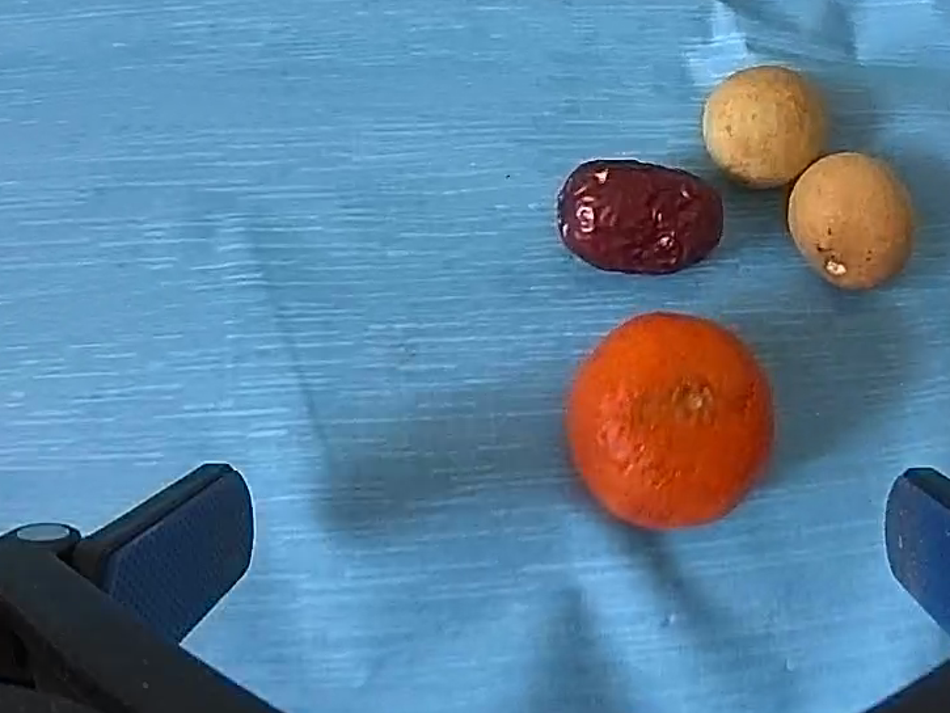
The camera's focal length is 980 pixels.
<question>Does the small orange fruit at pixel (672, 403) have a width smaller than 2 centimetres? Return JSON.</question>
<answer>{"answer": false}</answer>
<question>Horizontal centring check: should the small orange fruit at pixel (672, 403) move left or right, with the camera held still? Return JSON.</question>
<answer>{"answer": "left"}</answer>
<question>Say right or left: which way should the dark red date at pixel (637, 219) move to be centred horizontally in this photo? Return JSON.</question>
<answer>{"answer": "left"}</answer>
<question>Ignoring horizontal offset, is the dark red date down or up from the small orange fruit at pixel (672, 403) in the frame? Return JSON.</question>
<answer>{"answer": "up"}</answer>
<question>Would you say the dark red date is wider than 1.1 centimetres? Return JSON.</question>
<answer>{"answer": true}</answer>
